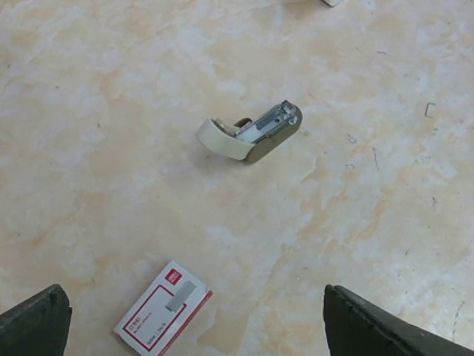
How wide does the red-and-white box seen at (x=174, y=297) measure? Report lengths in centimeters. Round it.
4 cm
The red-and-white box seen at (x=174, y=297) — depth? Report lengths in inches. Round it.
13 in
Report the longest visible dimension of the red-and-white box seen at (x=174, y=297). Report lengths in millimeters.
68 mm
